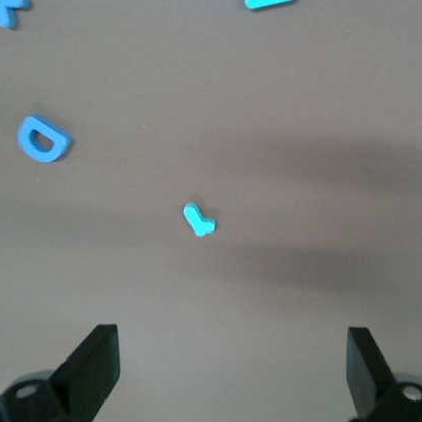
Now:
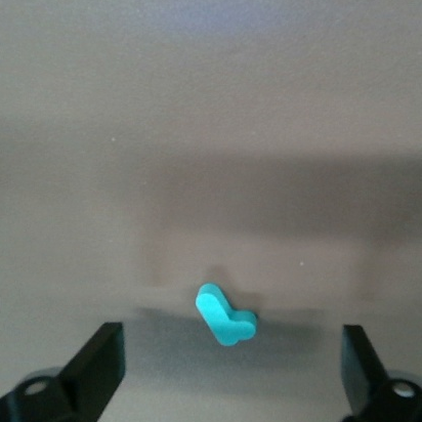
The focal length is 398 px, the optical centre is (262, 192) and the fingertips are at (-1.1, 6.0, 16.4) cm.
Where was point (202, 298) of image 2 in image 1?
[187, 209]
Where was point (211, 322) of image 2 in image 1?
[191, 222]
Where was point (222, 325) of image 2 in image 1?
[197, 224]
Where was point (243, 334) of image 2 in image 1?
[207, 229]
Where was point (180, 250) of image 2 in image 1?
[176, 184]
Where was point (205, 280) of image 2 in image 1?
[189, 200]
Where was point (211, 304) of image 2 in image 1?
[191, 213]
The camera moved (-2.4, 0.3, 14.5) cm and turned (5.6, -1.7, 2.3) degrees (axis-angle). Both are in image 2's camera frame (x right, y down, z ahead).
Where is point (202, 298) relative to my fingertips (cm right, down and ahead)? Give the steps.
In image 1: (187, 209)
Lens distortion: small
With the camera's turn undone = (187, 209) rotated by (-5.6, 1.7, -2.3) degrees = (200, 251)
Parallax in y = 251 - 298 = -47 px
Pixels from centre = 251 - 192 = 59 px
Depth = (focal length * move down - pixels from centre * move ahead) / parallax = (398 * 0.3 - 59 * 14.5) / (-47) = (119.4 - 855.5) / (-47) = -736.1 / (-47) = 15.7 cm
Right of the camera = (x - centre x) * depth / focal length = (202 - 262) * 15.7 / 398 = -2.4 cm
Down from the camera = (y - centre y) * depth / focal length = (298 - 192) * 15.7 / 398 = 4.2 cm
Offset = (right, down, depth) - fingertips = (-2.4, 4.2, 15.7) - (-1.1, 6.0, 16.4) = (-1.3, -1.8, -0.7) cm
Between the fingers? no
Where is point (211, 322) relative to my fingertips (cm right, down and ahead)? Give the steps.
In image 1: (191, 222)
Lens distortion: small
With the camera's turn undone = (191, 222) rotated by (-5.6, 1.7, -2.3) degrees = (204, 264)
Parallax in y = 264 - 322 = -58 px
Pixels from centre = 264 - 192 = 72 px
Depth = (focal length * move down - pixels from centre * move ahead) / parallax = (398 * 0.3 - 72 * 14.5) / (-58) = (119.4 - 1044) / (-58) = -924.6 / (-58) = 15.9 cm
Right of the camera = (x - centre x) * depth / focal length = (211 - 262) * 15.9 / 398 = -2.0 cm
Down from the camera = (y - centre y) * depth / focal length = (322 - 192) * 15.9 / 398 = 5.2 cm
Offset = (right, down, depth) - fingertips = (-2.0, 5.2, 15.9) - (-1.1, 6.0, 16.4) = (-0.9, -0.8, -0.5) cm
Between the fingers? yes
